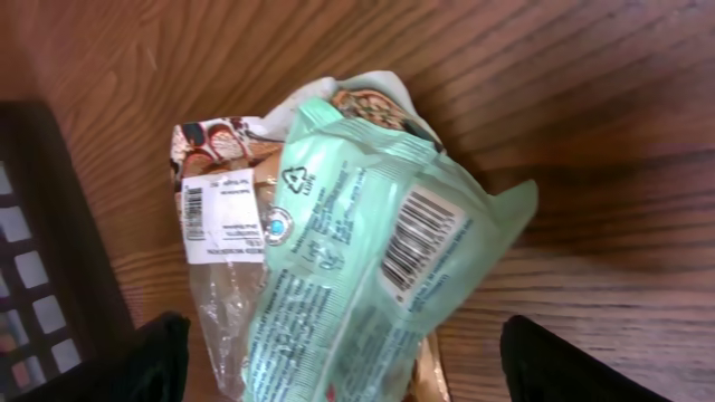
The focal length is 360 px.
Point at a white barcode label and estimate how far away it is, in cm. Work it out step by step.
Pixel: (430, 218)
Opposite edges: (384, 286), (441, 198)
Apparent size = √((441 − 384)² + (286 − 198)²) = 105 px
Actual size ≈ 2.8 cm
Distance from the camera = focal length × actual size / apparent size = 360 × 2.8 / 105 = 9.6 cm
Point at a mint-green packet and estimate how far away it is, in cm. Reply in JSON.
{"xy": [391, 233], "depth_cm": 10.0}
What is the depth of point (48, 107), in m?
0.311
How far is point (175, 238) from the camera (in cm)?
24.4
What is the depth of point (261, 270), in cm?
15.1
